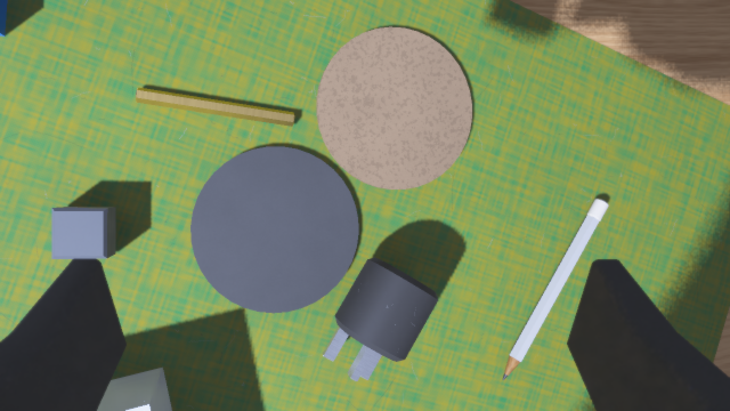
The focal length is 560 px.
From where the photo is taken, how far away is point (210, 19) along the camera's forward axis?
0.290 m

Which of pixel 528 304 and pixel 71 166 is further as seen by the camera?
pixel 528 304

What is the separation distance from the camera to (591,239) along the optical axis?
34.8 centimetres

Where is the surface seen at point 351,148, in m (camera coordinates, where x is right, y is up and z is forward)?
(-0.007, 0.031, 0.305)

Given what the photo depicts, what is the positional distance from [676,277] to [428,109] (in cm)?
20.2

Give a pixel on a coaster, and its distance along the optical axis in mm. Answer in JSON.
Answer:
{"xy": [274, 230], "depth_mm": 296}

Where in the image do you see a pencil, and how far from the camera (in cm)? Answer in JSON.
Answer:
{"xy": [556, 284], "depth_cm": 33.3}

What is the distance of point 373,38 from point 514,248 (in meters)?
0.148

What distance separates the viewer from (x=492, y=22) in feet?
1.078

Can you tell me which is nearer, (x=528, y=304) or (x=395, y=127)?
(x=395, y=127)

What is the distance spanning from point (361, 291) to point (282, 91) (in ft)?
0.375

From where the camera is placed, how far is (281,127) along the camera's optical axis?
0.984 ft

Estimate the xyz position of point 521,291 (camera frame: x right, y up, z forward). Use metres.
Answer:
(0.095, -0.052, 0.337)

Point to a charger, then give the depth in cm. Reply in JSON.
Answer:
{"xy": [381, 316], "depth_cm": 27.1}

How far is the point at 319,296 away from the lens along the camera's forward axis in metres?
0.303

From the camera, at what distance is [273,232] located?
0.296 metres

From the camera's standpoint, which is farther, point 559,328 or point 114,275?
point 559,328

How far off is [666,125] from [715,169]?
48 millimetres

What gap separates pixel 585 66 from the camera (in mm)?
344

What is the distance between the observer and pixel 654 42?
0.357 meters

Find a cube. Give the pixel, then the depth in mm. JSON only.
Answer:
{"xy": [83, 232], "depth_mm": 256}
